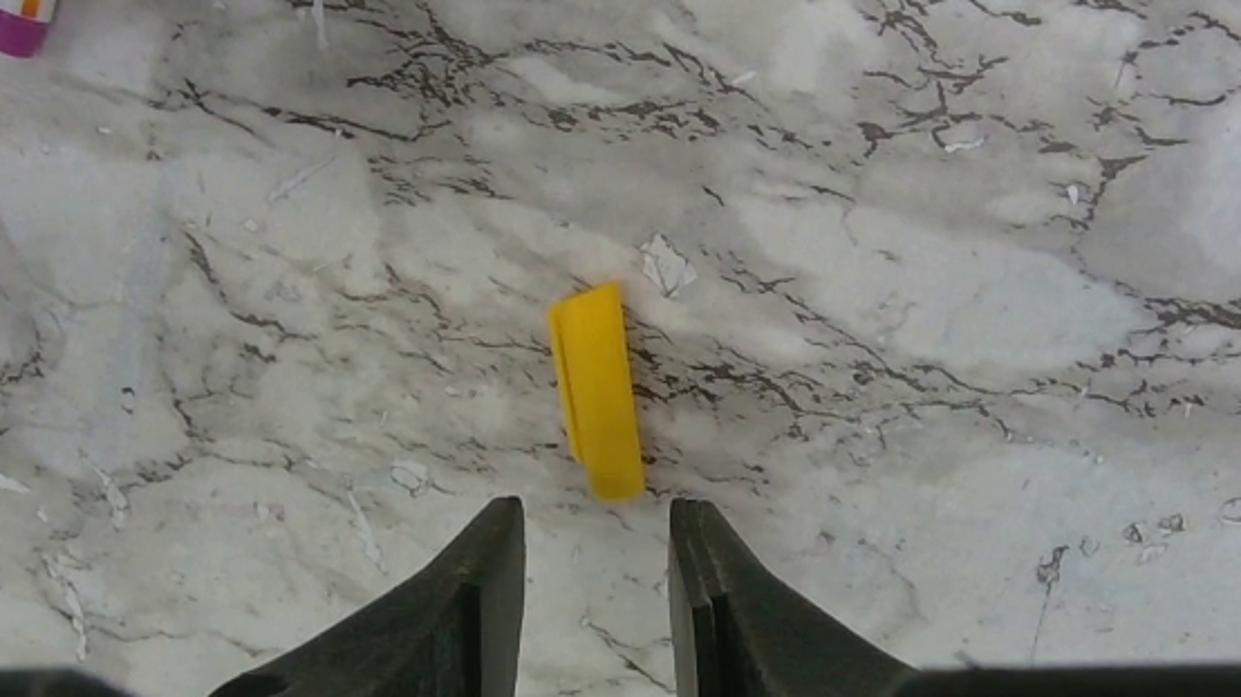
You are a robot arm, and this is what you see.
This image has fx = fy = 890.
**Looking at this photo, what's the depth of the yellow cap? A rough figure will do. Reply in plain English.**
The yellow cap sits about 16 cm away.

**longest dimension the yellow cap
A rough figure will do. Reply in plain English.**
I make the yellow cap about 4 cm.

